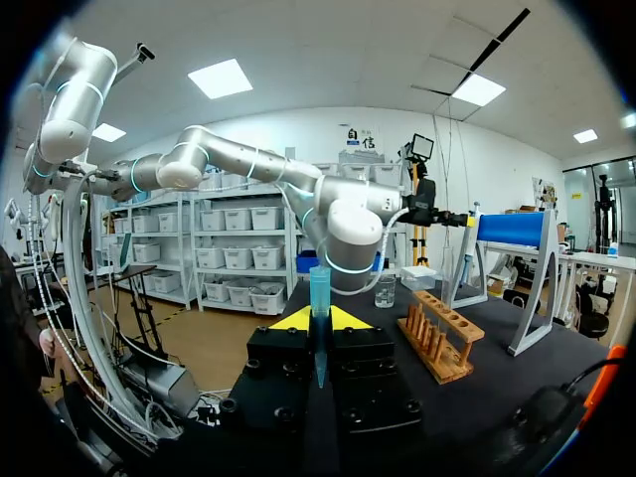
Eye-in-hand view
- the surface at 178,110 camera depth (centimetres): 205.0
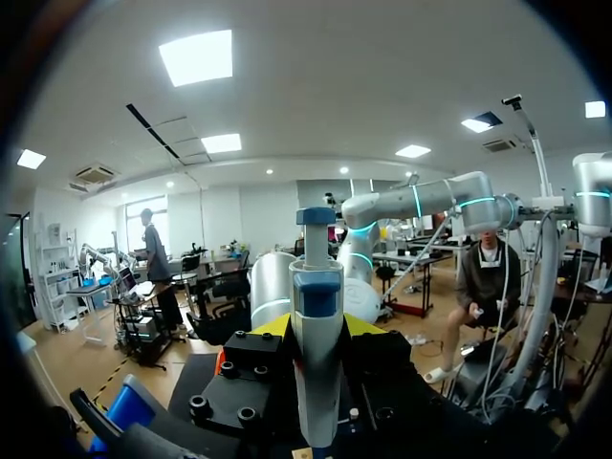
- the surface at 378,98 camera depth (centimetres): 193.0
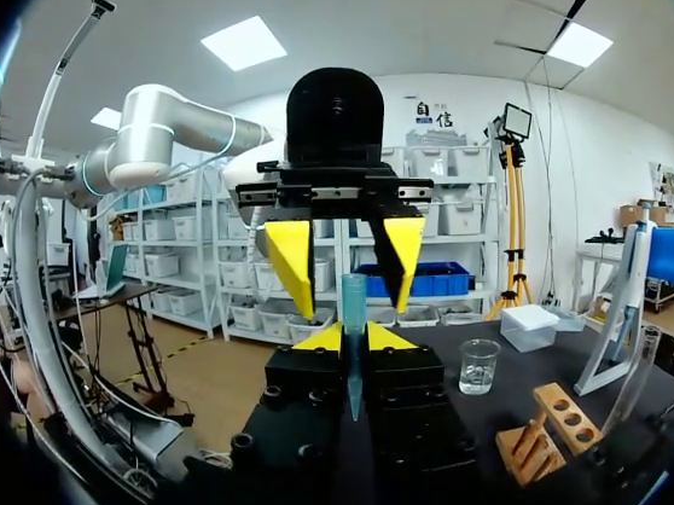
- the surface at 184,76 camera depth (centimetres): 183.3
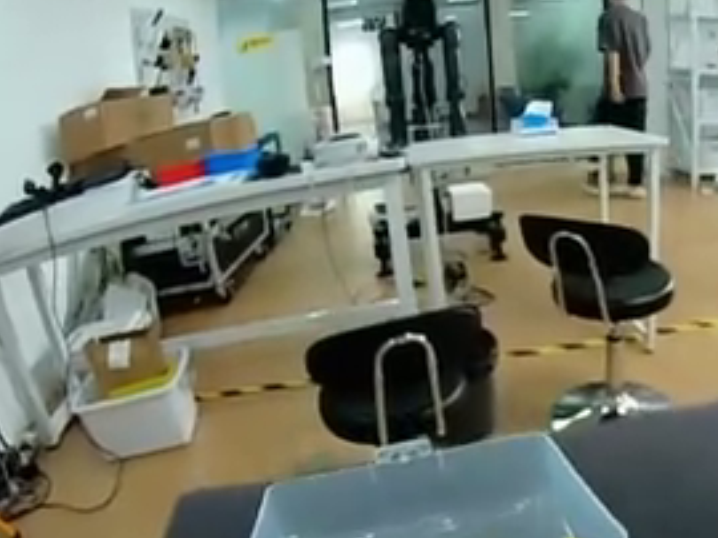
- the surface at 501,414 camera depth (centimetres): 162.5
